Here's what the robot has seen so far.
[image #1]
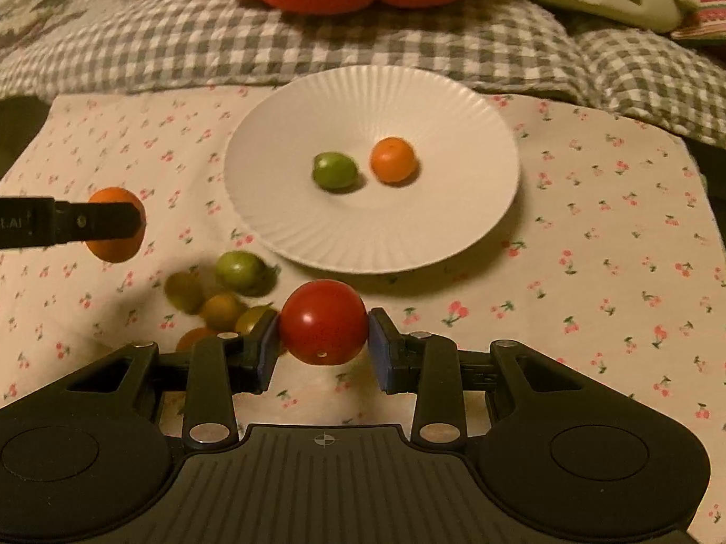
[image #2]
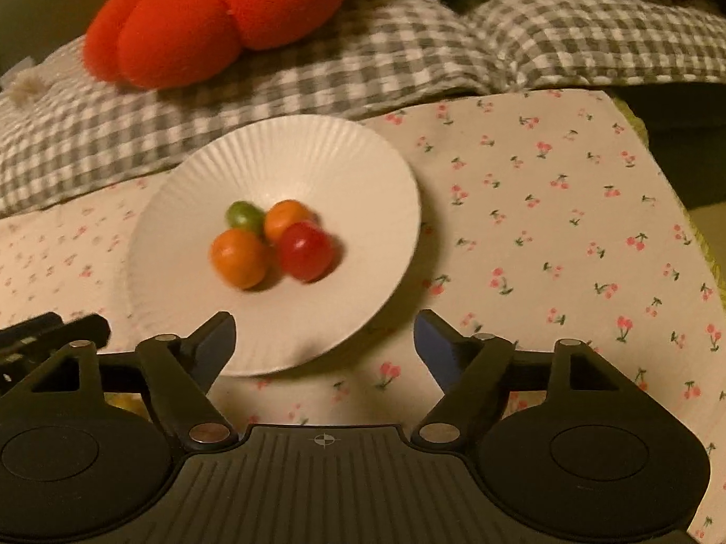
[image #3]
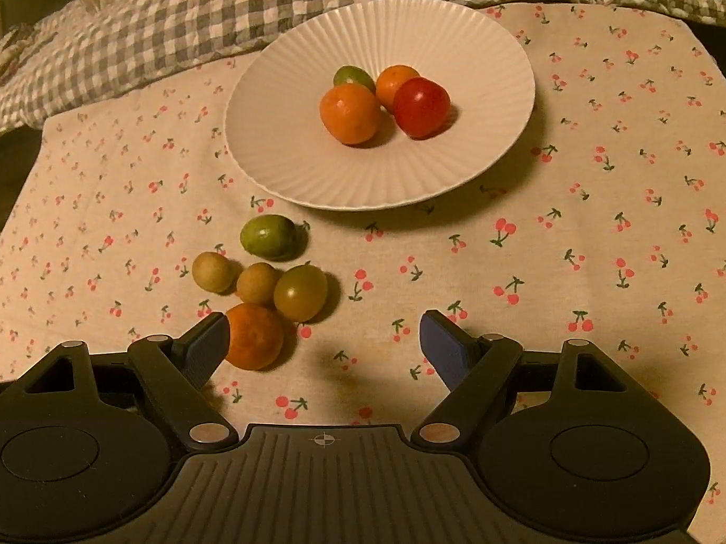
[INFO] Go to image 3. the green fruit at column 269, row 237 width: 35 mm
